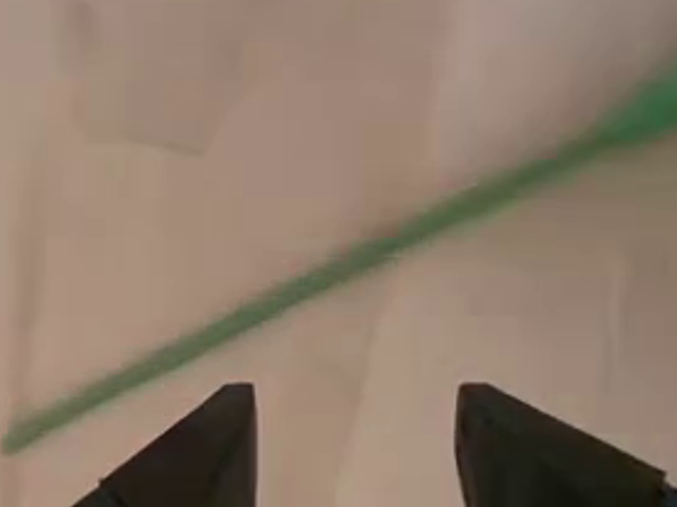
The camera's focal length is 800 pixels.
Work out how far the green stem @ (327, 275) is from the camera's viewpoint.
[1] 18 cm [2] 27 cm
1
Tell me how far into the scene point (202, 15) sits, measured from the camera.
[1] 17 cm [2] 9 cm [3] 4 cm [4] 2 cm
1
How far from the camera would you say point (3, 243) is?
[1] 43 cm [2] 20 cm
2
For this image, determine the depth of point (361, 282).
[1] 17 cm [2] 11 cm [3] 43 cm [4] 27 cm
1
